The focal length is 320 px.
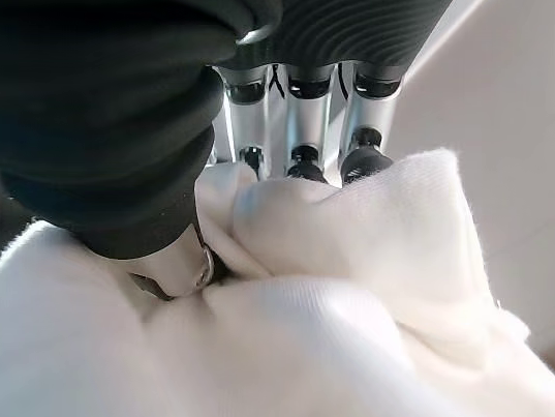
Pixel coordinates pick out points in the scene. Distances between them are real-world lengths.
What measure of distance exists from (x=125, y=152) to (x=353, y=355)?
0.068 metres

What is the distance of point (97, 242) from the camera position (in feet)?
0.251

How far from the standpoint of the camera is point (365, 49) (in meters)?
0.091

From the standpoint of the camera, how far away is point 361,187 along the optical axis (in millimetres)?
84

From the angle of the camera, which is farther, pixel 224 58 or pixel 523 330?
pixel 523 330

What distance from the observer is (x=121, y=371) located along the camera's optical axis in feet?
0.226

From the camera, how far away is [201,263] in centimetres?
8.9

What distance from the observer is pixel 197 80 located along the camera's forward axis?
63 mm

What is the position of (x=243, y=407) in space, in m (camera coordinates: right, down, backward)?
(-0.008, 0.048, -0.077)

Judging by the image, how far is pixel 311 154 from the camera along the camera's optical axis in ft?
0.523

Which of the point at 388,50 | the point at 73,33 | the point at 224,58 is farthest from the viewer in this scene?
the point at 388,50

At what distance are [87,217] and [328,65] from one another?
0.272 feet

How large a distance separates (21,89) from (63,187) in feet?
0.064

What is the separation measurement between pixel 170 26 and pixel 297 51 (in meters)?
0.057

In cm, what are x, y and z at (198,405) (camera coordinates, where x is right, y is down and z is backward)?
(-1.9, 4.7, -7.5)

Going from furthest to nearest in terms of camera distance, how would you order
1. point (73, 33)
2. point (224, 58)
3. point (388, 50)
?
1. point (388, 50)
2. point (224, 58)
3. point (73, 33)

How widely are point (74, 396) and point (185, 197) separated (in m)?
0.046

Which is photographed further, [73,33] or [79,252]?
[79,252]

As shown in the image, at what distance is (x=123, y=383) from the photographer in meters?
0.067

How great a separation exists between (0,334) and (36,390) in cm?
1.6

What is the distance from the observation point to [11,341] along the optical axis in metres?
0.066

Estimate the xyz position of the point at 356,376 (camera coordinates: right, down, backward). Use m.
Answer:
(0.019, 0.040, -0.077)

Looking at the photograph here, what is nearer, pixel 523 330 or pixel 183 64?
pixel 183 64
